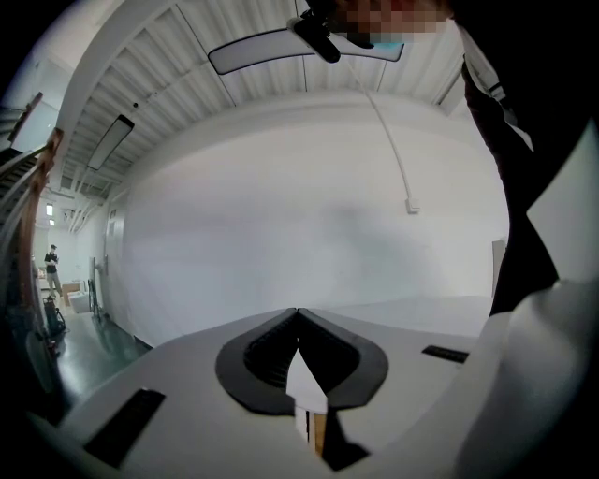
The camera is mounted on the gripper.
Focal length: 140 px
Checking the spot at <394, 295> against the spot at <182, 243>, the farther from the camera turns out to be the spot at <182, 243>.
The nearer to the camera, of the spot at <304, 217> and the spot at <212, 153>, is the spot at <304, 217>.
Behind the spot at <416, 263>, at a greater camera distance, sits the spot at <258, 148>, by 19.9 cm.
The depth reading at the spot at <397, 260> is 73.4 cm.
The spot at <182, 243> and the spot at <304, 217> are 94.6 cm apart.
